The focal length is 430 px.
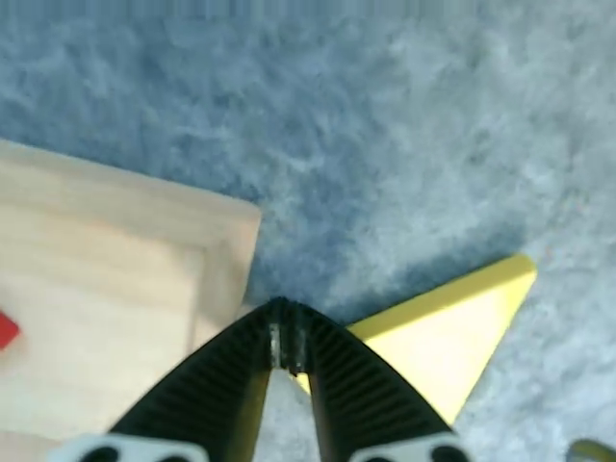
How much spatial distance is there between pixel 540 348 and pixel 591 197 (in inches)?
1.82

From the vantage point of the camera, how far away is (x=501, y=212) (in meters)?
0.101

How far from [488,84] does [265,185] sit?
52mm

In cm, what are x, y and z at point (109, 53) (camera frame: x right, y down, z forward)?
(-4.3, -3.6, 8.8)

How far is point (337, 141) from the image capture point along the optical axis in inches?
3.73

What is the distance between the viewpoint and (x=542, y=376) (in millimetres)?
126

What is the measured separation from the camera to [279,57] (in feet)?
0.285

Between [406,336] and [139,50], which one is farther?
[406,336]

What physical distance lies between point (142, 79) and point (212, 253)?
4.0 cm

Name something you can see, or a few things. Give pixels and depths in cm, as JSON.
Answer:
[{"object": "yellow triangle", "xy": [452, 337], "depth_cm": 11.0}]

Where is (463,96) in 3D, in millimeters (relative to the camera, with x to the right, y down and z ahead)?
(29, -27, 89)

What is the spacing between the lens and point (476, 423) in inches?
5.46

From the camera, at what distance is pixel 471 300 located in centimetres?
10.5

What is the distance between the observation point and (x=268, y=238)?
0.108 m

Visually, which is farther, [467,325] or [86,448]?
[467,325]

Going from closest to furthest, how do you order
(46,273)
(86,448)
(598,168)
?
1. (86,448)
2. (598,168)
3. (46,273)

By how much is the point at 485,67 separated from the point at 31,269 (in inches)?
4.73

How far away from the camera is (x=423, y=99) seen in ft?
0.294
